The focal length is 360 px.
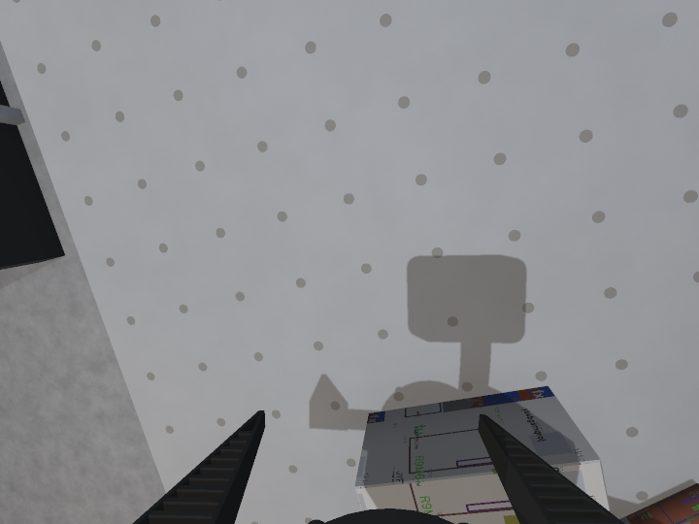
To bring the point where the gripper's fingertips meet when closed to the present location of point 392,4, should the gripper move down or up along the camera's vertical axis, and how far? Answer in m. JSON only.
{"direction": "up", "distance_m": 0.212}

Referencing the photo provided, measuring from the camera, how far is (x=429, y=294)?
228mm

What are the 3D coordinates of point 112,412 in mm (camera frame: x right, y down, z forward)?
(-792, 504, 1206)

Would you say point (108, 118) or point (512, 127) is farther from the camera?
point (108, 118)

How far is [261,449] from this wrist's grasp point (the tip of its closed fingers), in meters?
0.16

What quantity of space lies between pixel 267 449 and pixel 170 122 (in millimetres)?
240

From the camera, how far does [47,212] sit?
109.2cm

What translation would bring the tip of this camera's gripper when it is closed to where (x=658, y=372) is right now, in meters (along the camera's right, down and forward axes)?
(0.174, -0.003, 0.059)

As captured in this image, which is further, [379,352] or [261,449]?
[261,449]

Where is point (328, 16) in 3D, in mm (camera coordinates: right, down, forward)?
(-12, -141, 208)

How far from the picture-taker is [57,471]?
4.252 ft

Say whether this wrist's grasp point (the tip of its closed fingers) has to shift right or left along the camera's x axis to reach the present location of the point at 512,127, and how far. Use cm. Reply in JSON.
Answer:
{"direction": "right", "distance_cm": 8.2}

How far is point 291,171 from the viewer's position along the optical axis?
229 millimetres

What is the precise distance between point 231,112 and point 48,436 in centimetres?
160.3

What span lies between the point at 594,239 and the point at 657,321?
61 millimetres

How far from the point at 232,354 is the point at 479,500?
0.580 feet

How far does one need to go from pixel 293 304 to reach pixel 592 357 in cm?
18.9

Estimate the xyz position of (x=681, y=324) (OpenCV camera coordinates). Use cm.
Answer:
(19.1, 3.6, 20.8)

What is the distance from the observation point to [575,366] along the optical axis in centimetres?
22.2

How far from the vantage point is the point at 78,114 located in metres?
0.24

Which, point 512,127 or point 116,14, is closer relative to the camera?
point 512,127

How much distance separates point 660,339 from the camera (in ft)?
0.69

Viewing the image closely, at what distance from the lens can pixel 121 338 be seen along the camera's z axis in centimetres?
27.3

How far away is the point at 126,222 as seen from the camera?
0.26 m

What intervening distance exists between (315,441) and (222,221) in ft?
0.56
